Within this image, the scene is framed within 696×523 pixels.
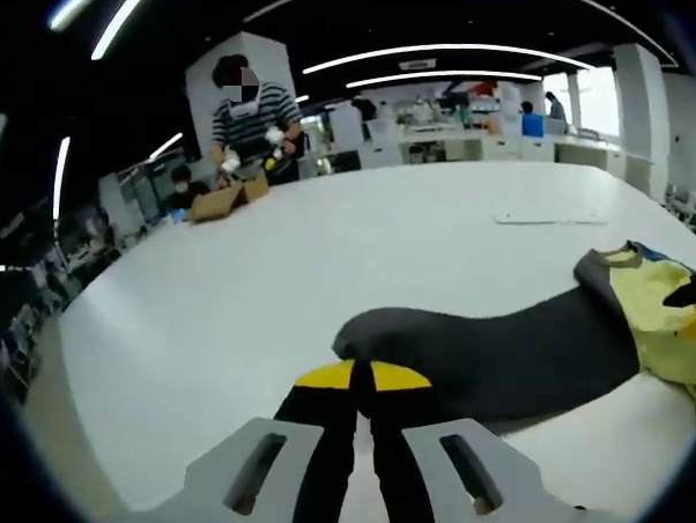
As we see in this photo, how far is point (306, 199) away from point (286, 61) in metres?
3.182

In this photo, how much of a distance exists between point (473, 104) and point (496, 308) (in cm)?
584.9

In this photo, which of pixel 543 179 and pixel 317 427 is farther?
pixel 543 179

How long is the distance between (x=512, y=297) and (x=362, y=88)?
21.963 feet

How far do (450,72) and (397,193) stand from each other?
20.683 feet

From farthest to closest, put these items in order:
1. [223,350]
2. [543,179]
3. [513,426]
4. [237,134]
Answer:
[237,134]
[543,179]
[223,350]
[513,426]

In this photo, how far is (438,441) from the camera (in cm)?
5.4

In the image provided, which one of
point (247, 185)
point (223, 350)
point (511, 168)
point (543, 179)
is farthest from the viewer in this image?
point (247, 185)

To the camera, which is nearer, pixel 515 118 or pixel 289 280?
pixel 289 280

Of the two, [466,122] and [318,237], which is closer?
[318,237]

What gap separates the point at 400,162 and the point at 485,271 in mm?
2094

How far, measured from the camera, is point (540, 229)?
0.337 metres

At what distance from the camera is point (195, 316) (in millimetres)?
342

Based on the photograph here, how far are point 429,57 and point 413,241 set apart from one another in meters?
6.445

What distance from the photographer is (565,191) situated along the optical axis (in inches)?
17.86

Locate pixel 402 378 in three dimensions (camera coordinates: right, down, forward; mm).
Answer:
(22, 48, 91)

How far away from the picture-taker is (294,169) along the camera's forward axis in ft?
4.116

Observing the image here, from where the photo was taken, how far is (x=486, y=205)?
0.462 m

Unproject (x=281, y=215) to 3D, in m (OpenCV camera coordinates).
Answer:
(-0.194, -0.132, 0.689)

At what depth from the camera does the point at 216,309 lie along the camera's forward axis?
1.140ft

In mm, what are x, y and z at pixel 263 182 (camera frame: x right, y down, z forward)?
(-382, -351, 1012)

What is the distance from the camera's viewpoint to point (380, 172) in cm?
91.6

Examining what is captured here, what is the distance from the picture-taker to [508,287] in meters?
0.250
